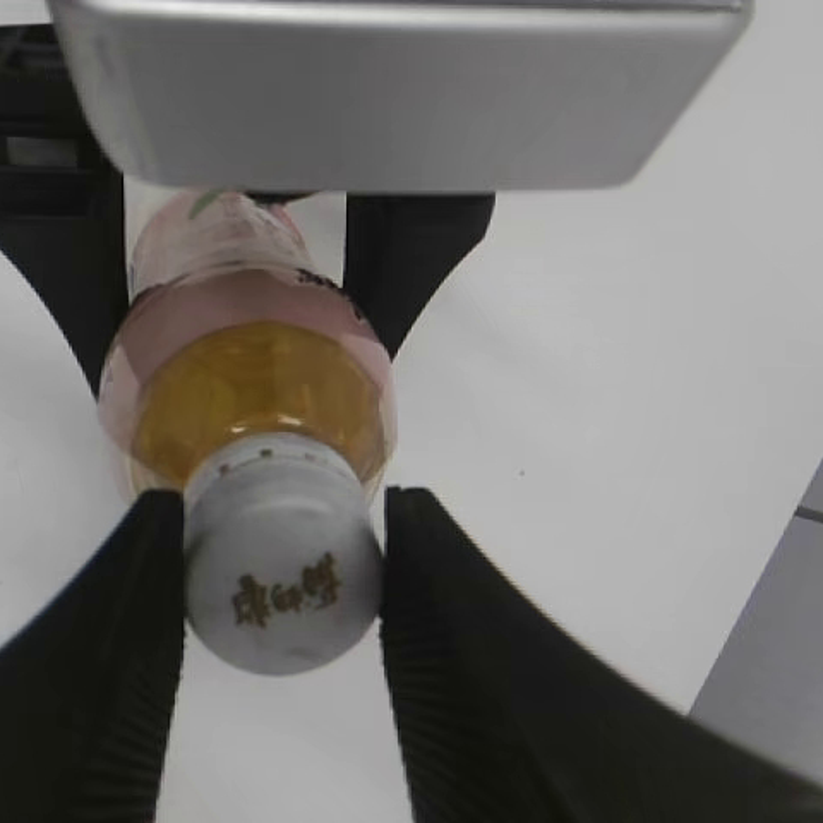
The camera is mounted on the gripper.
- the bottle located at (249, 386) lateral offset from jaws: Left 0.6 centimetres.
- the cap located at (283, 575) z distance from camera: 11.2 centimetres.
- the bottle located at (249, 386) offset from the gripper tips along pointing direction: 2.0 centimetres.
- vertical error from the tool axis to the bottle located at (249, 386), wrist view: Up 1.8 centimetres.
